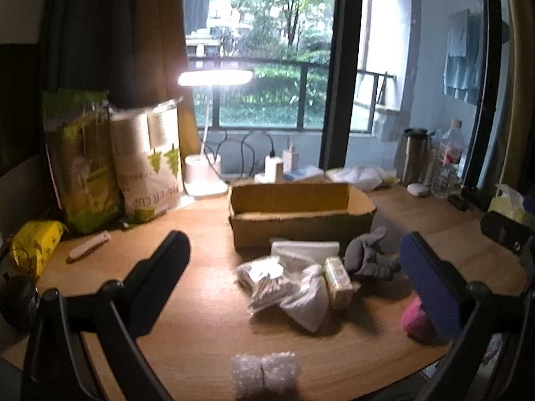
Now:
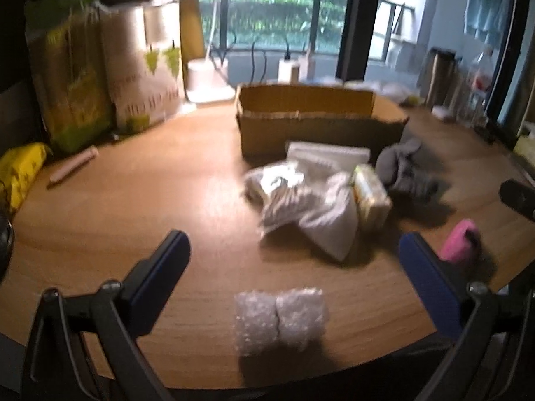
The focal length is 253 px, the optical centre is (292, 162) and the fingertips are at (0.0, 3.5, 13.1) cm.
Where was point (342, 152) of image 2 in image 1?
[316, 246]
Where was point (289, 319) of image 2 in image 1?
[271, 372]
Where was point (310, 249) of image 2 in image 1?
[289, 324]
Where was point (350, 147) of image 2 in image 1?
[323, 241]
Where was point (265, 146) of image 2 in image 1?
[253, 241]
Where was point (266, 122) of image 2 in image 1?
[253, 223]
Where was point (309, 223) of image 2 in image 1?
[288, 305]
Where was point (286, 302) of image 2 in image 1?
[268, 361]
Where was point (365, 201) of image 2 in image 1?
[333, 286]
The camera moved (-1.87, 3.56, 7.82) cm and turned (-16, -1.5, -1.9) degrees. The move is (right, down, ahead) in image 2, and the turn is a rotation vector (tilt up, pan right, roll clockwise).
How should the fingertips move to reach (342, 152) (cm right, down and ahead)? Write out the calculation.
Same point in image 1: (316, 246)
Lens distortion: small
Without the rotation = (316, 246) rotated by (16, 1.5, 1.9) degrees = (320, 173)
Disparity in x = 320 - 342 = -22 px
Pixels from centre = 320 - 292 = 28 px
Depth = (focal length × move right - pixels from centre × move ahead) / disparity = (253 × (-1.87) - 28 × 7.82) / (-22) = (-473.11 - 218.96) / (-22) = -692.07 / (-22) = 31.5 cm
Right of the camera ≈ 6.4 cm
Down from the camera ≈ -1.3 cm
From the fingertips = (right, down, depth) - fingertips = (6.4, -1.3, 31.5) - (0.0, 3.5, 13.1) = (6.4, -4.8, 18.4) cm
If I closed now, would that point be between the fingertips? no
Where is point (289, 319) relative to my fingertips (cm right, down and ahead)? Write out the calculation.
Same point in image 1: (271, 372)
Lens distortion: too large to triangulate
Depth ≈ 15.0 cm
Right of the camera ≈ -0.2 cm
Down from the camera ≈ 10.8 cm
From the fingertips = (right, down, depth) - fingertips = (-0.2, 10.8, 15.0) - (0.0, 3.5, 13.1) = (-0.2, 7.3, 1.9) cm
If I closed now, would that point be between the fingertips? no
